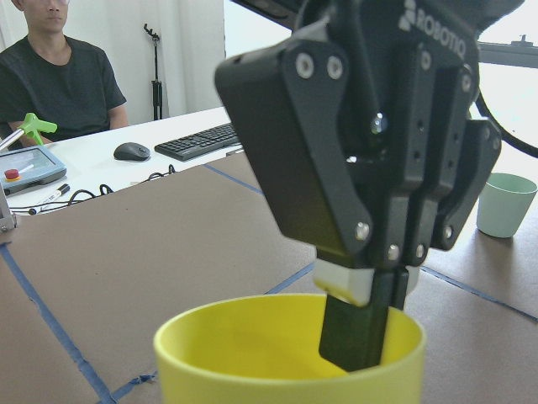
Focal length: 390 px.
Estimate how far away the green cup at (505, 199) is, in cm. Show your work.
Actual span ≈ 10.2 cm
Endpoints: (488, 234), (517, 176)
Span in the image = sqrt((517 - 488)^2 + (234 - 176)^2) = 65 px
Depth = focal length * actual span / span in the image = 390 * 10.2 / 65 = 61.2 cm
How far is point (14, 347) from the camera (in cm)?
40.7
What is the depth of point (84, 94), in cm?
155.1
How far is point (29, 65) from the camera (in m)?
1.420
